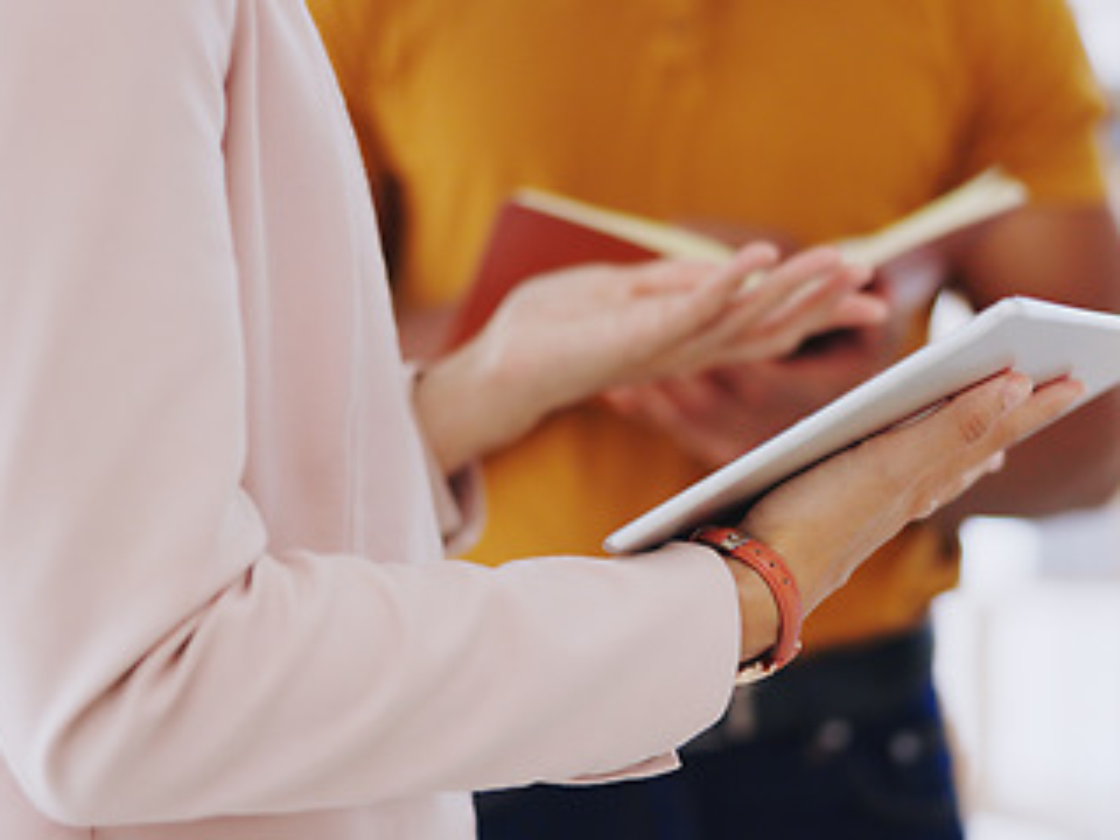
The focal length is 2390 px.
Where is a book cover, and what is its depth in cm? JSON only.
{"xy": [642, 239], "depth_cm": 111.4}
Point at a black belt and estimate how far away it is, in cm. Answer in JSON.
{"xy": [827, 691], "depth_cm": 122.1}
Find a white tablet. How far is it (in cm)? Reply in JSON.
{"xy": [915, 390], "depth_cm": 83.1}
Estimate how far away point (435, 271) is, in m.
1.235
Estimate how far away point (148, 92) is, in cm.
71.9
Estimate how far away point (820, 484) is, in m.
0.862
